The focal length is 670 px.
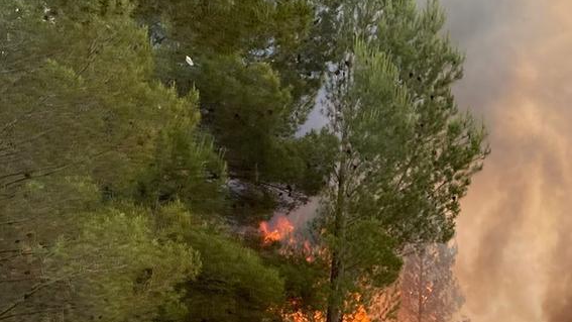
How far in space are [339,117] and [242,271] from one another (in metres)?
5.05

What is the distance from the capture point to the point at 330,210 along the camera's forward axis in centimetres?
1482

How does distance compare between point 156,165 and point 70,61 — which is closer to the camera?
point 70,61

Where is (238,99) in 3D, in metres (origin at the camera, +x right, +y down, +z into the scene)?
(-0.92, -1.24, 13.87)

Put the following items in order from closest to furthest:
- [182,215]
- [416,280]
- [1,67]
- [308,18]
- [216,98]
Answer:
1. [308,18]
2. [1,67]
3. [182,215]
4. [216,98]
5. [416,280]

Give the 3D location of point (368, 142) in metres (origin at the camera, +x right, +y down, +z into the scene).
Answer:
(1.78, -0.38, 14.13)

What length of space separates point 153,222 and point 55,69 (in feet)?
9.29

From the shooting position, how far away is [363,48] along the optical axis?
14521 mm

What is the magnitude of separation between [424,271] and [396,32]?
3809 centimetres

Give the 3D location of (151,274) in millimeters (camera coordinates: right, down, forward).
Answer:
(-1833, 1578, 9513)

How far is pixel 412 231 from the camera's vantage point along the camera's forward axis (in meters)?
15.3

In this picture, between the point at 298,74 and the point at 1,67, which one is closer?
the point at 1,67

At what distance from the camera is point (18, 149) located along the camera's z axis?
9.20 m

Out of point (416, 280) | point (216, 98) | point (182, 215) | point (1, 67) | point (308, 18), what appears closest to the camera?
point (308, 18)

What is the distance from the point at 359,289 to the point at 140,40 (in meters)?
7.06

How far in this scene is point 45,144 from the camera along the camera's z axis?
9380mm

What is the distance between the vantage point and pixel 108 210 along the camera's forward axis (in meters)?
9.45

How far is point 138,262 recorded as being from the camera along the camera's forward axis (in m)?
9.05

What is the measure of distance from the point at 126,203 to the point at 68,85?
2.08m

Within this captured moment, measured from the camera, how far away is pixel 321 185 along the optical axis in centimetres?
1498

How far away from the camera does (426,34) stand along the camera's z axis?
15697 millimetres

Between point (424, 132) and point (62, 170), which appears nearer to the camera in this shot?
point (62, 170)

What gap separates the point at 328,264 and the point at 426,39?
5.78 metres
